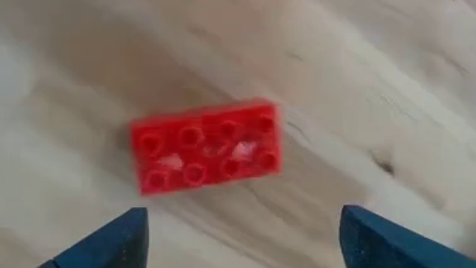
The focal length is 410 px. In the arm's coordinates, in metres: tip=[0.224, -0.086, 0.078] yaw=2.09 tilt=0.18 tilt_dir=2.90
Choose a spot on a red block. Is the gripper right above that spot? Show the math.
Red block: pixel (205, 146)
Where the gripper would land: (212, 156)
Error right in the picture ≈ -0.003 m
Error up in the picture ≈ 0.005 m
Picture right, in the arm's axes = (cos(yaw), sin(yaw)) = (cos(2.09), sin(2.09)) = (-0.496, 0.868)
Picture up, in the arm's axes = (-sin(yaw), cos(yaw)) = (-0.868, -0.496)
Move = error right * picture right + error up * picture up = -0.003 * (-0.496, 0.868) + 0.005 * (-0.868, -0.496) = (-0.003, -0.005) m
Goal = tip + move = (0.224, -0.086) + (-0.003, -0.005) = (0.221, -0.091) m
Distance to move = sqrt((-0.003)^2 + (-0.005)^2) = 0.006 m
Lined up (within 0.02 m)? 0.006 < 0.02, so yes
